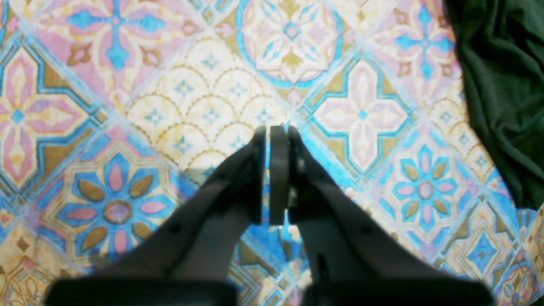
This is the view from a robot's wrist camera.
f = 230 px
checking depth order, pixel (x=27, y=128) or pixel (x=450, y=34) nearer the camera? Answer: pixel (x=27, y=128)
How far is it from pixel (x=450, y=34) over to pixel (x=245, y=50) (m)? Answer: 0.19
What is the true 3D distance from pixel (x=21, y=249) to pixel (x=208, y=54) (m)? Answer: 0.18
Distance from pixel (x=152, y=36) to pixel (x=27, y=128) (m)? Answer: 0.10
